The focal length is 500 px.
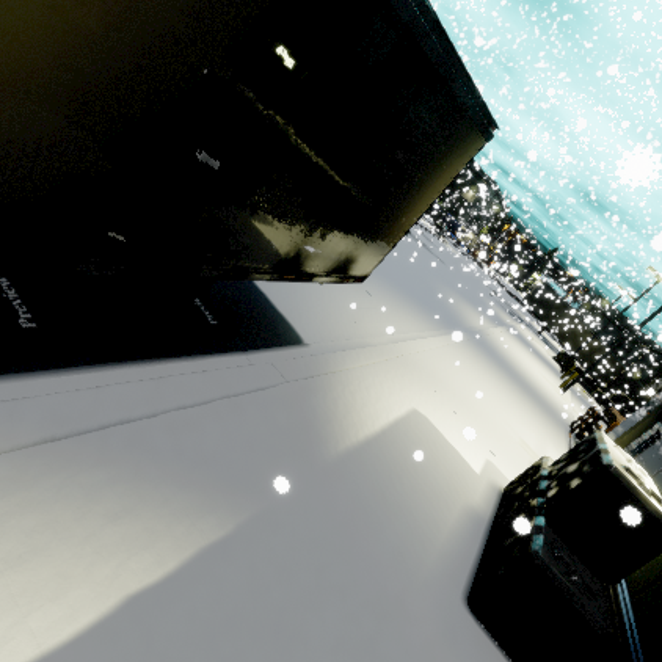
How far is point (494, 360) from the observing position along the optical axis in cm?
1922

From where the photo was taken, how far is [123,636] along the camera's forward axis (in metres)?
2.76

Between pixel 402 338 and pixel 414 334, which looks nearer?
pixel 402 338

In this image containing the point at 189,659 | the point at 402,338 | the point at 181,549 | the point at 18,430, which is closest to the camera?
the point at 189,659

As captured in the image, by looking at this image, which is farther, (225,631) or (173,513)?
(173,513)

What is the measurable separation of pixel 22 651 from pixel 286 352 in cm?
513

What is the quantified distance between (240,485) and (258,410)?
1.12 metres

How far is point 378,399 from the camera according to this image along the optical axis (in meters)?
7.96

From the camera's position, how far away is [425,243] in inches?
1702

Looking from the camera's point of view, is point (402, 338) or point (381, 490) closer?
point (381, 490)

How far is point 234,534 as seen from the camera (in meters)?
3.83

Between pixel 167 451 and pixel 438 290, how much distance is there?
73.8 feet

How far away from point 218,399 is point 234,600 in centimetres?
193

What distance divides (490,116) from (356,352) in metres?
4.26

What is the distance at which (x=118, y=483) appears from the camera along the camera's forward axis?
136 inches

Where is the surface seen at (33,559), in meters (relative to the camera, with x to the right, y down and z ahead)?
(-1.60, 1.22, 2.73)

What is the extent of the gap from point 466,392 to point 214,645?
9.99m

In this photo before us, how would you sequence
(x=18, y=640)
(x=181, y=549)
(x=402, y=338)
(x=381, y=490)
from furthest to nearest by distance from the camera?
(x=402, y=338) → (x=381, y=490) → (x=181, y=549) → (x=18, y=640)

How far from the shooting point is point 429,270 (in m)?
29.3

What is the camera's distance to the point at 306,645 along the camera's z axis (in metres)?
3.58

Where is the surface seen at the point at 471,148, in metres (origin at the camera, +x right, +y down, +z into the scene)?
(1.83, -2.39, 6.48)

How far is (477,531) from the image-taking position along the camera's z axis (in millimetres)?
6911

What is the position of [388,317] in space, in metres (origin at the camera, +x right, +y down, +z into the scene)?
(1.54, -0.38, 13.64)
